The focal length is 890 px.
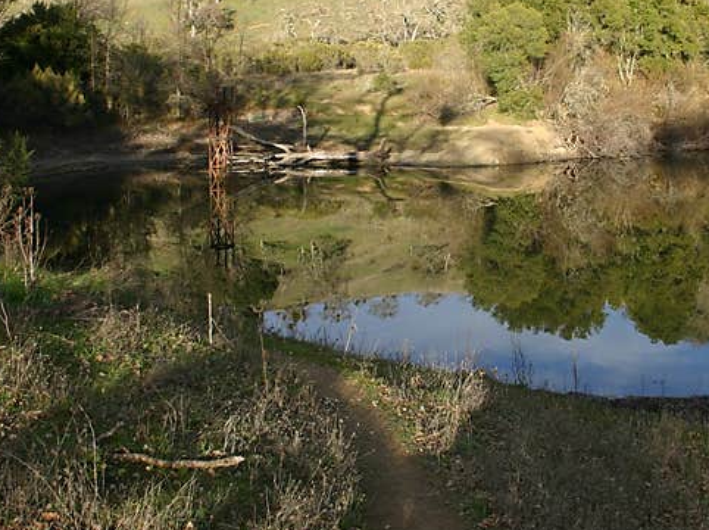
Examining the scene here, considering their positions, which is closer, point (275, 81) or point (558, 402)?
point (558, 402)

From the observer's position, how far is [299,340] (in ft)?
42.7

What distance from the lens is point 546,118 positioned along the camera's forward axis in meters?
39.6

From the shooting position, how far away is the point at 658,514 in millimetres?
6771

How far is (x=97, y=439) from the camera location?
6585 mm

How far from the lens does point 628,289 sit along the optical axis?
62.4 ft

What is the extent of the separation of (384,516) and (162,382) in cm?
246

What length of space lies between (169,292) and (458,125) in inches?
1071

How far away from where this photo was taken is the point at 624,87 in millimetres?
39113

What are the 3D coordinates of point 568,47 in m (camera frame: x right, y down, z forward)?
(9.69, -9.86, 39.31)

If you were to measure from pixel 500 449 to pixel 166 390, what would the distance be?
9.58 feet

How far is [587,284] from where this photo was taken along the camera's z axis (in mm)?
19445

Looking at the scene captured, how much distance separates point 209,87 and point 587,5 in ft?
57.8

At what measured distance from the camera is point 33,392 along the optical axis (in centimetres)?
705

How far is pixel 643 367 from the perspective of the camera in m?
14.4

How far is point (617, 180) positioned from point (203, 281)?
66.1ft

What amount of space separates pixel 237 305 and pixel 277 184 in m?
17.8

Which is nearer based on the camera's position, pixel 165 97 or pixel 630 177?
pixel 630 177

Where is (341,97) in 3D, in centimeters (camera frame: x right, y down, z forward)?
(-58, -798, 4262)

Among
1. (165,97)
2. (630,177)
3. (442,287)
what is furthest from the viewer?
(165,97)

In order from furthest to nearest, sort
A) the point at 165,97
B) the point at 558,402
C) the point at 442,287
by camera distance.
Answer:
1. the point at 165,97
2. the point at 442,287
3. the point at 558,402

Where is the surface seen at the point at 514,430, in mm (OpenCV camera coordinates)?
(1542, 1593, 8601)

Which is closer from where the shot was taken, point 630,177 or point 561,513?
point 561,513
